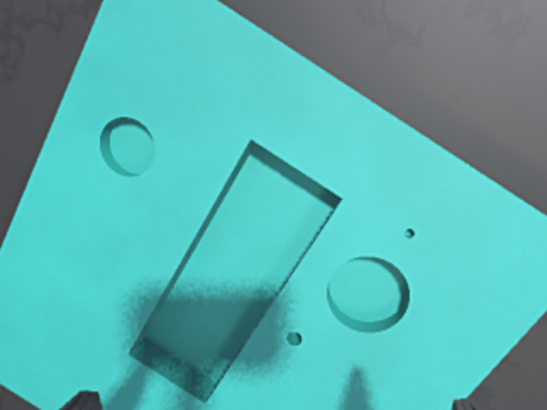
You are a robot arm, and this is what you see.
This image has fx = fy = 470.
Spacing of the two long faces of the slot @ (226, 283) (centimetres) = 4 cm
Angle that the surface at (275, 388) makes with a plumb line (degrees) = 90°
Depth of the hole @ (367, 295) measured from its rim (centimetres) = 1 cm
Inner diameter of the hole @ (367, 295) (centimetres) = 3 cm
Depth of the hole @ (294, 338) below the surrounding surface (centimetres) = 1 cm
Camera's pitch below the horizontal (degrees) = 73°
